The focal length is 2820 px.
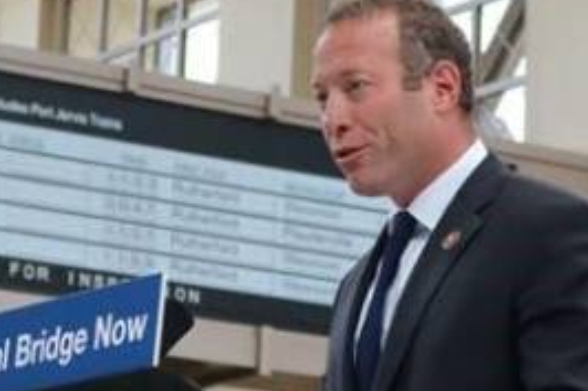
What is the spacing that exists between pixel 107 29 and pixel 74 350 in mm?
17860

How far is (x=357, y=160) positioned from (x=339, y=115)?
0.22 feet

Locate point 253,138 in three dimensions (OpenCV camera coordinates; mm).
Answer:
(-216, -304, 14942)

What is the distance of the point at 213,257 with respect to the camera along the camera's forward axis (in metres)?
14.8

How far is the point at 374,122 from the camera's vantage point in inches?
142

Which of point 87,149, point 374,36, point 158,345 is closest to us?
point 158,345

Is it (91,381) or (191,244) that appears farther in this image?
(191,244)

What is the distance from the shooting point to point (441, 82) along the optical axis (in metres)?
3.65

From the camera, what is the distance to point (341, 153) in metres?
3.62

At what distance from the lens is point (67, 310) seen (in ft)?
10.5

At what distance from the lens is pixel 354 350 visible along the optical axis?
12.2ft

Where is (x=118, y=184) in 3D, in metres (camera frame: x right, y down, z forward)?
(-0.90, -0.06, 14.58)

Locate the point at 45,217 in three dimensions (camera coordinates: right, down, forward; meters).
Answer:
(-1.26, 0.11, 14.37)

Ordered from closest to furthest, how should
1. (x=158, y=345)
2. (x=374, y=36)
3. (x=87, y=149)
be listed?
(x=158, y=345), (x=374, y=36), (x=87, y=149)

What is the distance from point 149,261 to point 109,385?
1140 centimetres

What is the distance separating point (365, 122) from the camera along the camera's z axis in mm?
3608

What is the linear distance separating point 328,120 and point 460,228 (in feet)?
0.76

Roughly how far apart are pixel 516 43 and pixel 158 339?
14.0m

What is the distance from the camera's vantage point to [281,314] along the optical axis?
14.9 meters

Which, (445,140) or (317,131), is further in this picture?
(317,131)

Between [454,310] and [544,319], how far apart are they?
12 centimetres

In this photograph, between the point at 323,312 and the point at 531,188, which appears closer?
the point at 531,188

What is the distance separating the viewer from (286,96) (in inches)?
649
